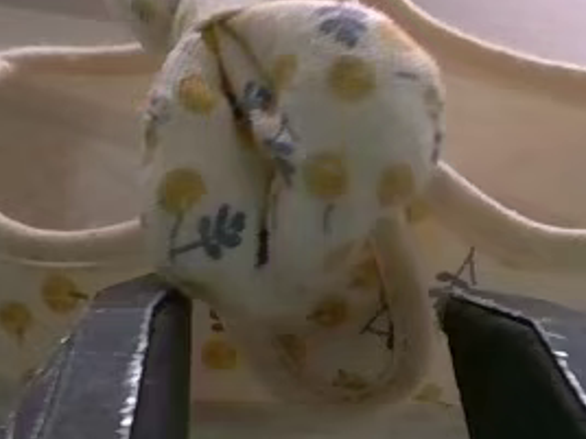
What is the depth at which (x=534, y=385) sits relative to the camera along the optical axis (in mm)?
78

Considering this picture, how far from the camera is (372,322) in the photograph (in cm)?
10.6

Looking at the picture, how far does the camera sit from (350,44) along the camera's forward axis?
0.094 m

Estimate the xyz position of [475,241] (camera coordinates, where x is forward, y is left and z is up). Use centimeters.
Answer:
(12.0, -2.5, -0.3)

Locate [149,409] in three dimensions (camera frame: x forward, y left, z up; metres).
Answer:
(0.072, 0.012, -0.016)

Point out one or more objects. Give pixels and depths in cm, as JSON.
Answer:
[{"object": "bow", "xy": [272, 121], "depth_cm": 9.5}]

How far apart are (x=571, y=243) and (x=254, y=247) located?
0.174ft

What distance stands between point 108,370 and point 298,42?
0.042 metres

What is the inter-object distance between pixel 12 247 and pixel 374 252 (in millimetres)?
51

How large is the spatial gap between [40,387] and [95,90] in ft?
0.249

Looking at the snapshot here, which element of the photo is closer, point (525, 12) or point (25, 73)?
point (25, 73)

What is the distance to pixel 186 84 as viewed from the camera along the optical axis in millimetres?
100

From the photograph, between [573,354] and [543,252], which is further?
[543,252]

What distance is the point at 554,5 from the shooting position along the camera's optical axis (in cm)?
31.1

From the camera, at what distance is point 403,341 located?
0.356ft

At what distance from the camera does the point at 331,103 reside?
0.093 m

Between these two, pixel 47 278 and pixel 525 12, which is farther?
pixel 525 12

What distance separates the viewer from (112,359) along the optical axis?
76mm
